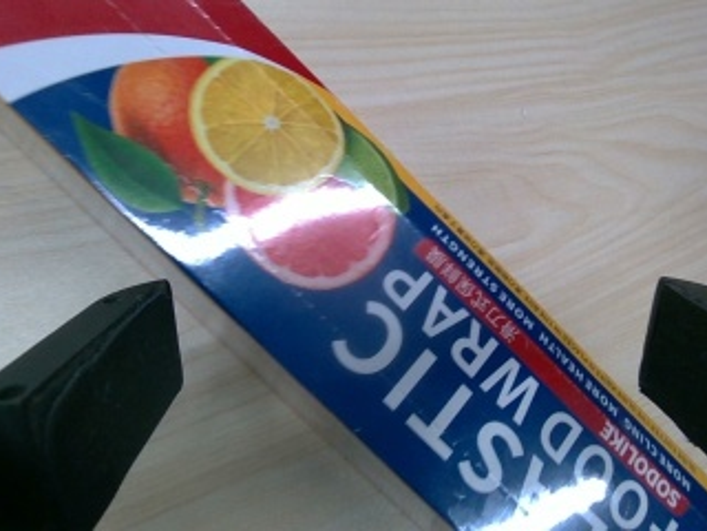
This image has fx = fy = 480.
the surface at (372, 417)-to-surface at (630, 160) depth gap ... 117mm
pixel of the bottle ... No bottle in this image
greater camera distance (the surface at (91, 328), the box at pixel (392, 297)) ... The box at pixel (392, 297)
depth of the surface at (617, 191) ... 200mm
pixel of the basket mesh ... Not in frame
